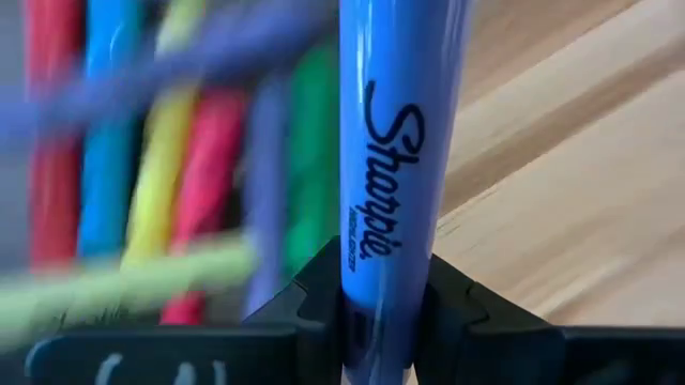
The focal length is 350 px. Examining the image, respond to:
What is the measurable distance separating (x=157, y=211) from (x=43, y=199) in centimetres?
4.5

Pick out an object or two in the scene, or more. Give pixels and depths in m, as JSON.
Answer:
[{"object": "blue marker", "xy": [391, 160], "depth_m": 0.054}]

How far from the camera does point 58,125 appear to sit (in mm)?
131

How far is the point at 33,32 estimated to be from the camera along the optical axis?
0.132 meters

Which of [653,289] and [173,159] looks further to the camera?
[653,289]

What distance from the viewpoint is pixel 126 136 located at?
0.444ft

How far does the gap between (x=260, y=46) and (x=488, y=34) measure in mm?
117

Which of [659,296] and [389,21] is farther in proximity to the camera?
[659,296]

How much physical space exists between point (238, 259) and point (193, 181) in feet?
0.121

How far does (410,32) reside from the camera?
0.153 ft

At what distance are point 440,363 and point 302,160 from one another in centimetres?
9.9

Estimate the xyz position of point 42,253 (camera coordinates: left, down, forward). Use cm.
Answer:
(12.3, 2.4, 13.9)

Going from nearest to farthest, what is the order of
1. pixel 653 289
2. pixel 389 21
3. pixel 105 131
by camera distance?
pixel 389 21 → pixel 105 131 → pixel 653 289

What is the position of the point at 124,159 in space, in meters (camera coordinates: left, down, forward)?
(0.088, -0.014, 0.137)

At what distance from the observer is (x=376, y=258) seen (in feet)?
0.204

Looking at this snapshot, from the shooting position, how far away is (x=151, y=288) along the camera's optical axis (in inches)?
5.56

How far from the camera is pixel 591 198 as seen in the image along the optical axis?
0.661 ft

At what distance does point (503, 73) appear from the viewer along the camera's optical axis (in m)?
0.181
